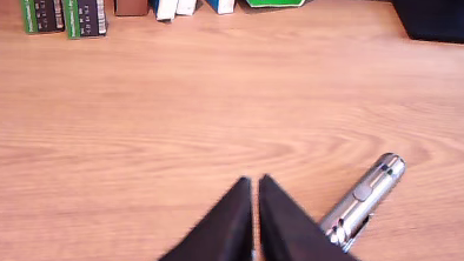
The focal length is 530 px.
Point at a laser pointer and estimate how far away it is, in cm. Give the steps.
Position in the image: (364, 199)
Edges: (350, 188), (376, 207)
Size in pixels = sqrt((376 - 350)^2 + (207 - 188)^2) = 32 px
Physical size ≈ 1.7 cm
Depth = focal length * physical size / size in pixels = 530 * 1.7 / 32 = 28.2 cm
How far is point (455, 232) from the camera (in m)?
0.29
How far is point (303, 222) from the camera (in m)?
0.10
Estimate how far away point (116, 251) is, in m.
0.27
